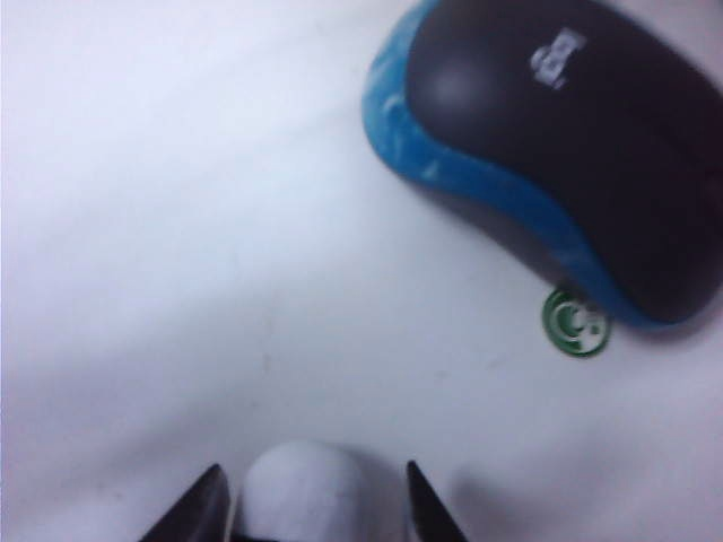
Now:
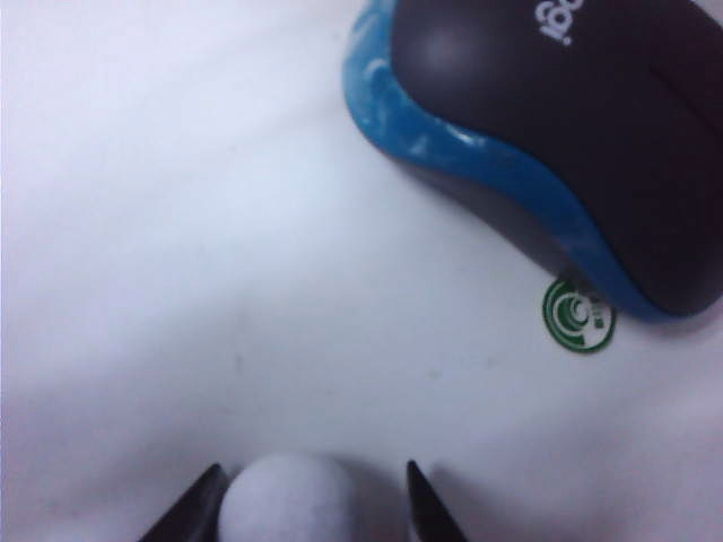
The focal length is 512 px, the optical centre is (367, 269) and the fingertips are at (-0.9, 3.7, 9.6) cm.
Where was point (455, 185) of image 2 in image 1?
[462, 204]
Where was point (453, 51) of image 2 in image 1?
[461, 91]
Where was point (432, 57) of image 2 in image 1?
[442, 95]
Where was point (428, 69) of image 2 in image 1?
[439, 105]
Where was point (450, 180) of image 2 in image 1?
[457, 199]
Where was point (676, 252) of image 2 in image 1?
[662, 266]
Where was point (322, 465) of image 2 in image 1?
[333, 454]
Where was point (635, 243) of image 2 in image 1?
[624, 258]
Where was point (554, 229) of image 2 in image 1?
[550, 245]
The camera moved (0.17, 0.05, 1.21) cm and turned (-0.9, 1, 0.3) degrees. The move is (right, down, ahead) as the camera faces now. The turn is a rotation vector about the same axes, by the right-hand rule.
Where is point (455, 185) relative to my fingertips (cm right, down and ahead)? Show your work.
Same point in image 1: (462, 204)
Lens distortion: small
With the camera's turn undone = (462, 204) rotated by (0.9, -1, -0.3) degrees = (453, 196)
Parallax in y = 196 - 185 = 11 px
Pixels from centre = 196 - 269 = -73 px
Depth = (focal length * move down - pixels from centre * move ahead) / parallax = (512 * 0.05 - (-73) * 1.21) / 11 = (25.6 - (-88.33)) / 11 = 113.93 / 11 = 10.4 cm
Right of the camera = (x - centre x) * depth / focal length = (455 - 367) * 10.4 / 512 = 1.8 cm
Down from the camera = (y - centre y) * depth / focal length = (185 - 269) * 10.4 / 512 = -1.7 cm
Offset = (right, down, depth) - fingertips = (1.8, -1.7, 10.4) - (-0.9, 3.7, 9.6) = (2.7, -5.4, 0.8) cm
Between the fingers? no
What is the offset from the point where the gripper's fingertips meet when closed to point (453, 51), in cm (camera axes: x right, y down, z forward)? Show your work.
Same point in image 1: (461, 91)
Lens distortion: small
With the camera's turn undone = (461, 91) rotated by (0.9, -1, -0.3) degrees = (451, 82)
Parallax in y = 82 - 51 = 31 px
Pixels from centre = 82 - 269 = -187 px
Depth = (focal length * move down - pixels from centre * move ahead) / parallax = (512 * 0.05 - (-187) * 1.21) / 31 = (25.6 - (-226.27)) / 31 = 251.87 / 31 = 8.1 cm
Right of the camera = (x - centre x) * depth / focal length = (453 - 367) * 8.1 / 512 = 1.4 cm
Down from the camera = (y - centre y) * depth / focal length = (51 - 269) * 8.1 / 512 = -3.4 cm
Offset = (right, down, depth) - fingertips = (1.4, -3.4, 8.1) - (-0.9, 3.7, 9.6) = (2.3, -7.1, -1.5) cm
Between the fingers? no
